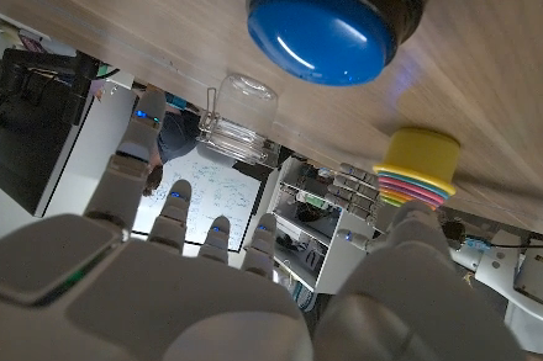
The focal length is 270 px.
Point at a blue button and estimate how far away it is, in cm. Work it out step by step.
Location: (319, 31)
Edges: (249, 14), (389, 54)
Span in the image = √((389 - 249)² + (54 - 14)²) = 146 px
Actual span ≈ 6.6 cm
Distance from the camera = focal length × actual span / span in the image = 270 × 6.6 / 146 = 12.2 cm
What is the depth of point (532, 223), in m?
0.57
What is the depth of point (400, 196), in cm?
28.9
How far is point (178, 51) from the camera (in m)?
0.33
